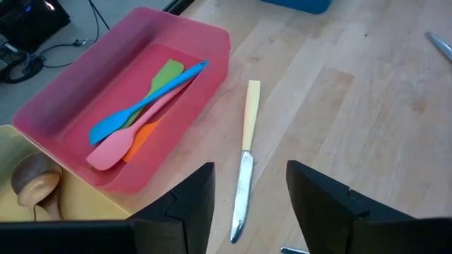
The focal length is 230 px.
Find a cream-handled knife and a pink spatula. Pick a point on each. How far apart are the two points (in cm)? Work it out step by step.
Cream-handled knife: at (253, 92), depth ≈ 32.8 cm
Pink spatula: at (111, 149), depth ≈ 30.9 cm
Gap in the image plane ≈ 20.9 cm
Depth gap = 32.8 − 30.9 = 1.9 cm
Distance = √(gap in the image plane² + depth gap²) = √(20.9² + 1.9²) = 21.0 cm
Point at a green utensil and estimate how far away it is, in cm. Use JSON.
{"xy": [171, 70], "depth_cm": 37.7}
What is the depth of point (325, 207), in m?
0.072
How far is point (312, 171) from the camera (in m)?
0.092
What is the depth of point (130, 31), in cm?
37.9
